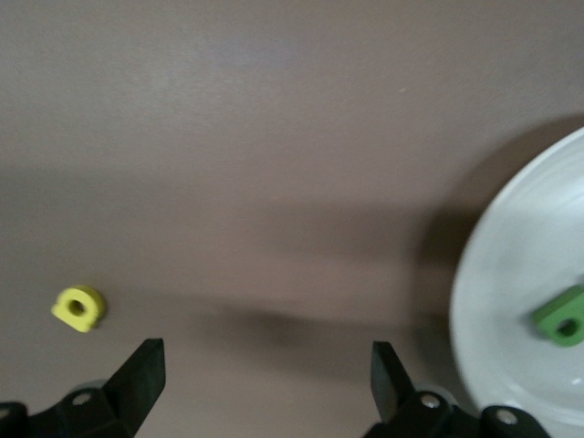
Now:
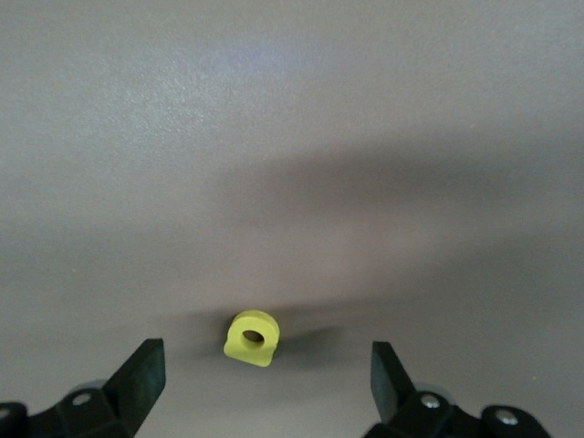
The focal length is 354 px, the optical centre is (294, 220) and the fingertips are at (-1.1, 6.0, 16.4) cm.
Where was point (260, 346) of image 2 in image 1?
[82, 315]
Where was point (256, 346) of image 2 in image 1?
[79, 314]
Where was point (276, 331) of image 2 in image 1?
[97, 305]
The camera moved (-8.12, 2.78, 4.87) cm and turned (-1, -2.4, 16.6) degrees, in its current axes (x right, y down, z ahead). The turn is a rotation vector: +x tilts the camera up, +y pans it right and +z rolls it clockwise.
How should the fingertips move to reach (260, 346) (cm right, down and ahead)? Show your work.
In image 1: (82, 315)
Lens distortion: small
Without the rotation = (82, 315) rotated by (1, 2.4, -16.6) degrees = (136, 359)
Shift in x = 136 - 260 = -124 px
Pixels from centre = 136 - 294 = -158 px
Depth = (focal length × move right - pixels from centre × move ahead) / shift = (354 × (-8.12) - (-158) × 4.87) / (-124) = (-2874.48 - (-769.46)) / (-124) = -2105.02 / (-124) = 17.0 cm
Right of the camera = (x - centre x) × depth / focal length = (260 - 294) × 17.0 / 354 = -1.6 cm
Down from the camera = (y - centre y) × depth / focal length = (346 - 220) × 17.0 / 354 = 6.1 cm
Offset = (right, down, depth) - fingertips = (-1.6, 6.1, 17.0) - (-1.1, 6.0, 16.4) = (-0.5, 0.1, 0.6) cm
Would closing now pinch that exact spot? maybe
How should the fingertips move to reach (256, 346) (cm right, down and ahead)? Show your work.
In image 1: (79, 314)
Lens distortion: small
Without the rotation = (79, 314) rotated by (1, 2.4, -16.6) degrees = (133, 359)
Shift in x = 133 - 256 = -123 px
Pixels from centre = 133 - 294 = -161 px
Depth = (focal length × move right - pixels from centre × move ahead) / shift = (354 × (-8.12) - (-161) × 4.87) / (-123) = (-2874.48 - (-784.07)) / (-123) = -2090.41 / (-123) = 17.0 cm
Right of the camera = (x - centre x) × depth / focal length = (256 - 294) × 17.0 / 354 = -1.8 cm
Down from the camera = (y - centre y) × depth / focal length = (346 - 220) × 17.0 / 354 = 6.1 cm
Offset = (right, down, depth) - fingertips = (-1.8, 6.1, 17.0) - (-1.1, 6.0, 16.4) = (-0.7, 0.1, 0.6) cm
Would closing now pinch that exact spot? maybe
